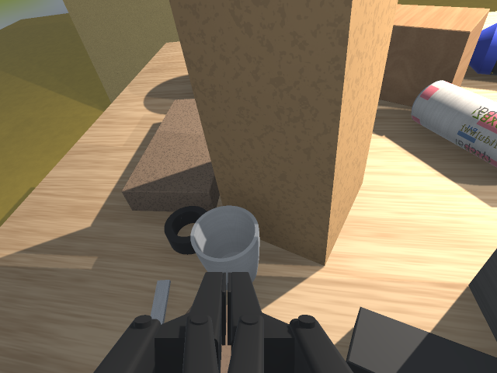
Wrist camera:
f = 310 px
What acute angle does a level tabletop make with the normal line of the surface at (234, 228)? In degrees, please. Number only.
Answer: 7
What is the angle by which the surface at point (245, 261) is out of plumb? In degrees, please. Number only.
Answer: 4
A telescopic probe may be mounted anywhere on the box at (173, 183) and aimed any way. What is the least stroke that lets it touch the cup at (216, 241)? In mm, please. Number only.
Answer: 49
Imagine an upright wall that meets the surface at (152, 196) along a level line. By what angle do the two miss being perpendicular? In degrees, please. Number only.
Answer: 90
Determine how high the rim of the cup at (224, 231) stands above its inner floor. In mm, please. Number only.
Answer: 56
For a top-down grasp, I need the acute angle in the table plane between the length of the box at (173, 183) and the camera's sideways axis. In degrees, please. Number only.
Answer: 83
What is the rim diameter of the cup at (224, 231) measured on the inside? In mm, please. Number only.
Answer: 49
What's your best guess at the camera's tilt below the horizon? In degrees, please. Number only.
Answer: 44
